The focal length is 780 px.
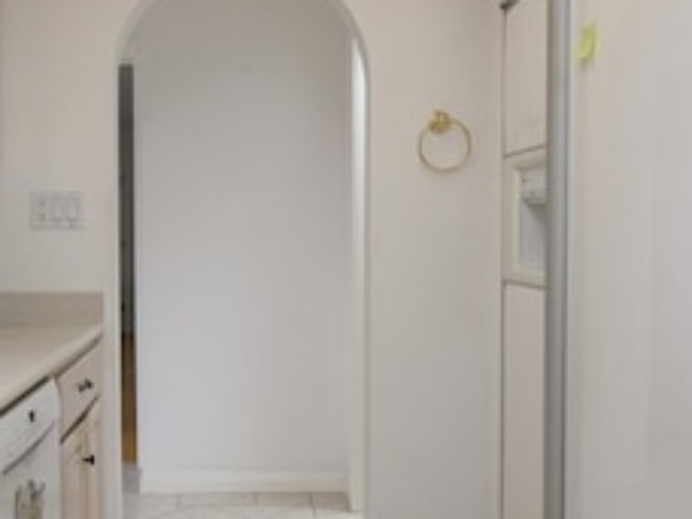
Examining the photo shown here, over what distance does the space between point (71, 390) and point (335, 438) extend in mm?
1903

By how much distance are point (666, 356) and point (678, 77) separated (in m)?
0.50

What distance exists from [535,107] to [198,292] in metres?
1.88

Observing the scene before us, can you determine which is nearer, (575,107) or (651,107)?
(651,107)

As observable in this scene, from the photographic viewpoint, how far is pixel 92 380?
2.11 m

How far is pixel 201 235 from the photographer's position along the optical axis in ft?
11.4

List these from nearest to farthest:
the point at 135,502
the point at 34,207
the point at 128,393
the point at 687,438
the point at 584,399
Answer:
the point at 687,438, the point at 584,399, the point at 34,207, the point at 135,502, the point at 128,393

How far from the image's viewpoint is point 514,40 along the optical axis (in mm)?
2290

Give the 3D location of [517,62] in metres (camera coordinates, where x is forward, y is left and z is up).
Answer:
(2.26, -0.45, 0.55)

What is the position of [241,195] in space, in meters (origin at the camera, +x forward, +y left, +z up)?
(3.50, 0.50, 0.29)

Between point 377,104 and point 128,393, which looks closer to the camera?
point 377,104

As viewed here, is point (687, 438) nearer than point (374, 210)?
Yes

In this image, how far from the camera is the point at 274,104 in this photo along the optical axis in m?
3.50

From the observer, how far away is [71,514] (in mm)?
1846

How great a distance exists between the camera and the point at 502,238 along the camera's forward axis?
242 centimetres

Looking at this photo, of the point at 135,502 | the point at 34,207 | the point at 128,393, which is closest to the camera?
the point at 34,207

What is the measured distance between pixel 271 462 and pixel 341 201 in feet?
4.05

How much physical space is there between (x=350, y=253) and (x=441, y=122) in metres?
1.22

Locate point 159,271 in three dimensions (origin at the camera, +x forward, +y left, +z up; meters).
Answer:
(3.46, 0.88, -0.06)

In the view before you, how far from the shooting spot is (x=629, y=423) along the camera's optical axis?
1.65 metres

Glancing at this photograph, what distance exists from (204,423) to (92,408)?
4.74ft

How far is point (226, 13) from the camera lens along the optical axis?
344 centimetres

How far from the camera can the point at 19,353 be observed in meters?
1.71
